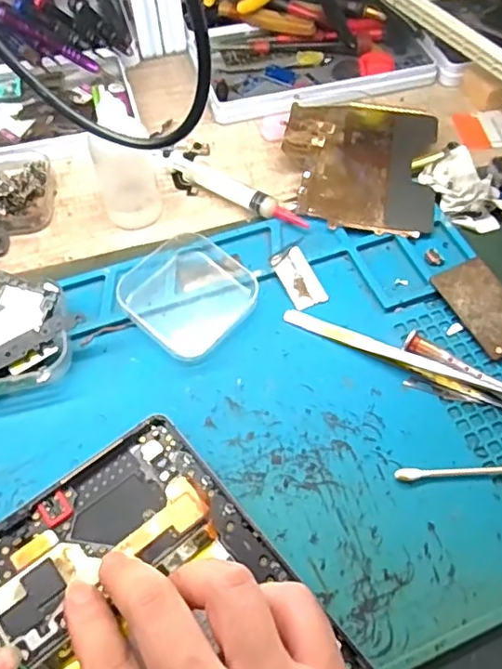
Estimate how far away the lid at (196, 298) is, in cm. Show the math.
Edges: (145, 332), (229, 254)
Actual span ~ 6.5 cm
Span in pixels = sqrt((229 - 145)**2 + (332 - 254)**2) = 115 px
Focal length ~ 590 px
Distance from the camera = focal length * actual span / span in pixels = 590 * 6.5 / 115 = 33.3 cm
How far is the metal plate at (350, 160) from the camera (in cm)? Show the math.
Edges: (281, 143), (436, 143)
Actual span ~ 10.3 cm
Span in pixels = 436 - 281 = 155 px
Distance from the camera = focal length * actual span / span in pixels = 590 * 10.3 / 155 = 39.2 cm
